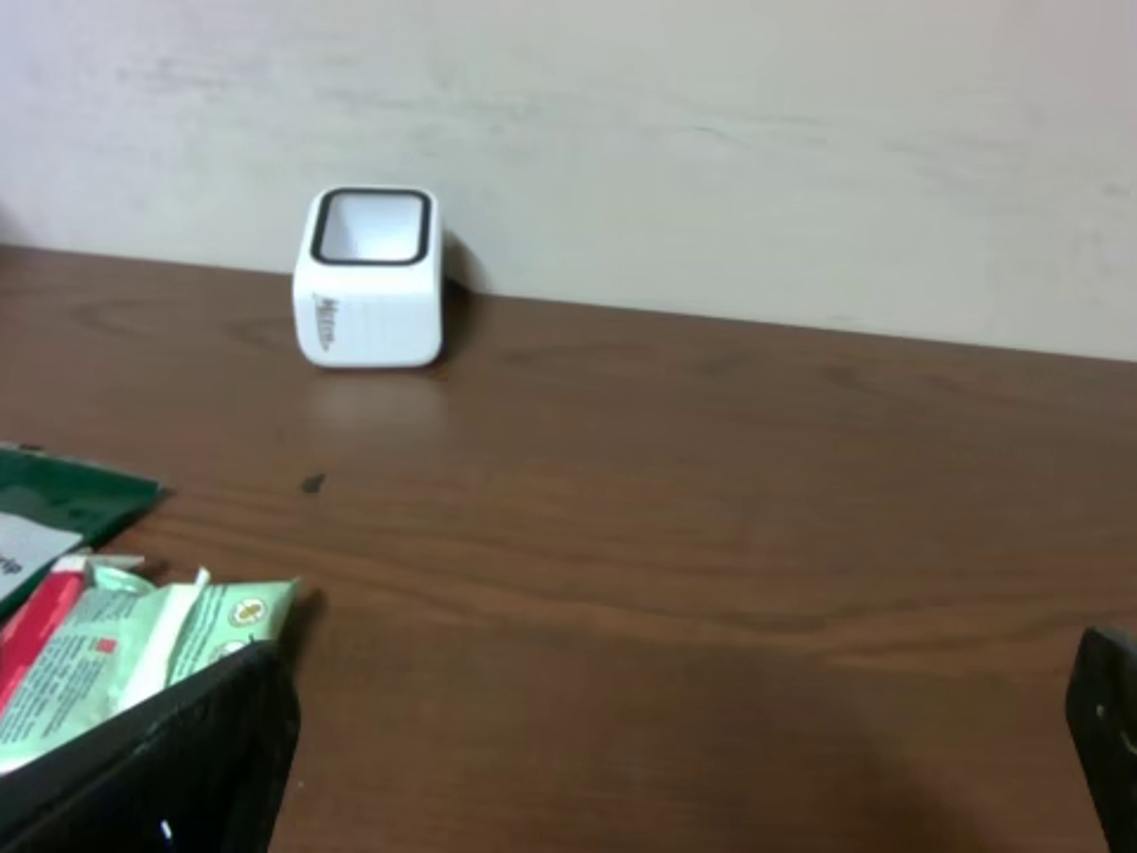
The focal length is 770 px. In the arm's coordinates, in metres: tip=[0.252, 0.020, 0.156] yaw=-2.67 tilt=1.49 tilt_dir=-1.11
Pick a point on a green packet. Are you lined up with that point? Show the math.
Green packet: at (145, 631)
Spot straight below the gripper: below the image
Offset right in the image ≈ -0.177 m
Offset up in the image ≈ 0.132 m
Image right, in the arm's axes = (cos(yaw), sin(yaw)) = (cos(-2.67), sin(-2.67)) = (-0.891, -0.454)
Image up, in the arm's axes = (-sin(yaw), cos(yaw)) = (0.454, -0.891)
Move = offset right × image right + offset up × image up = -0.177 × (-0.891, -0.454) + 0.132 × (0.454, -0.891) = (0.218, -0.037) m
New position = tip + move = (0.252, 0.020) + (0.218, -0.037) = (0.470, -0.017) m
Length of the move = √(0.218² + (-0.037)²) = 0.221 m
Lined up (within 0.02 m)? 0.221 ≥ 0.02, so no
